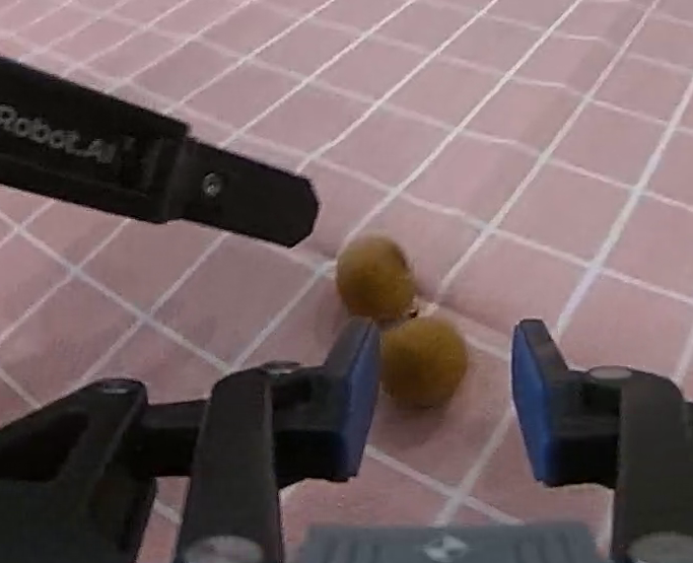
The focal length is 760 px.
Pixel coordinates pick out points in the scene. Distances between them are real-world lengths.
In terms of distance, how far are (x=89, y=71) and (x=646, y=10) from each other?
0.955 feet

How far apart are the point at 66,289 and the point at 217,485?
20.1 centimetres

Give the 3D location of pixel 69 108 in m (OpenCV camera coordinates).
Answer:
(-0.049, -0.028, 0.124)

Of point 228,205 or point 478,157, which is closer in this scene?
point 228,205

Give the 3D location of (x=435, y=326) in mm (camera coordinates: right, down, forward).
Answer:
(24, 12, 208)

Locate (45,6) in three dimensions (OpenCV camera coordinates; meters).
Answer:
(-0.190, -0.160, 0.420)

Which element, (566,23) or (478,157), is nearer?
(478,157)

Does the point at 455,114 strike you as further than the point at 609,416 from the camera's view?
Yes

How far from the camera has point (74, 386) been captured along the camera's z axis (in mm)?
230

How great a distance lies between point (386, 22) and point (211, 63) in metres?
0.091

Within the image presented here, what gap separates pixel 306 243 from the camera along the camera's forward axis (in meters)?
0.264

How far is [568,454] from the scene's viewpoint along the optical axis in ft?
0.333

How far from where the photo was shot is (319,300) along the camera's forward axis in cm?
24.6

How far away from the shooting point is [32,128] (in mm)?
121

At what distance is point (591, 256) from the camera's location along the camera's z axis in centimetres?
24.6

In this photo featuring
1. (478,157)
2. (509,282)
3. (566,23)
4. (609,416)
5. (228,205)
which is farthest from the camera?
(566,23)

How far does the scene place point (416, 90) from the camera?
32.4 centimetres

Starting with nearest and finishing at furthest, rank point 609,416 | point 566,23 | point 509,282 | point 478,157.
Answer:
point 609,416 < point 509,282 < point 478,157 < point 566,23

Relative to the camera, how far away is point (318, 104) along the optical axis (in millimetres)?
321

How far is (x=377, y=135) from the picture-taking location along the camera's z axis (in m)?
0.303

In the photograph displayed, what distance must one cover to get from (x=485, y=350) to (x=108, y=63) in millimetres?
250

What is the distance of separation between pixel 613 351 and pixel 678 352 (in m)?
0.020
